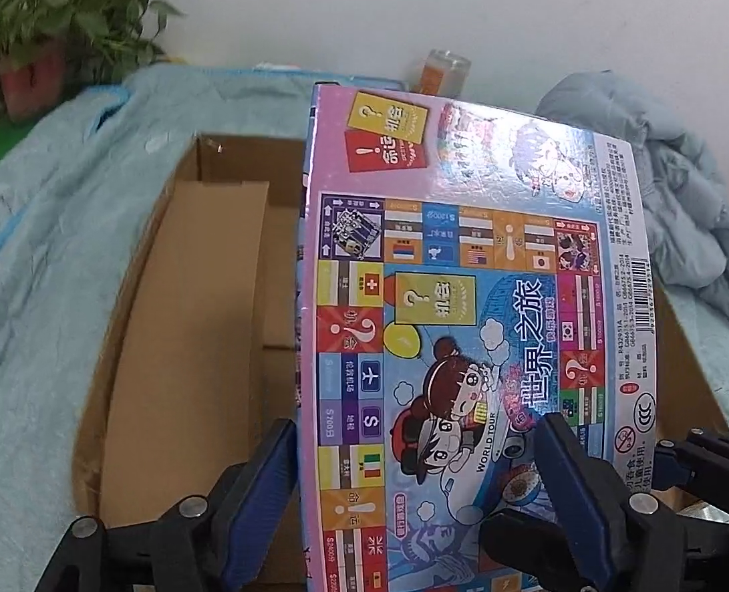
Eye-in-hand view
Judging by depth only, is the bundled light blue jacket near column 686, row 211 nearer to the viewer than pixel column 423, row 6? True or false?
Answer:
true
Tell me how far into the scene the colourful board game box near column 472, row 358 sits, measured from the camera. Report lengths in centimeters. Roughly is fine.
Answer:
12 centimeters
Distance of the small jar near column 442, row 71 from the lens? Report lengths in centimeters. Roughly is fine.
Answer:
71 centimeters
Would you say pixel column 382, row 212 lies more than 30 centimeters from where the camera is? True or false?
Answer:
false
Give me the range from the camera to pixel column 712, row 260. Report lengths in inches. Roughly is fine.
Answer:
18 inches
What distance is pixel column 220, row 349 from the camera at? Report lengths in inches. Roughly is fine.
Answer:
9 inches
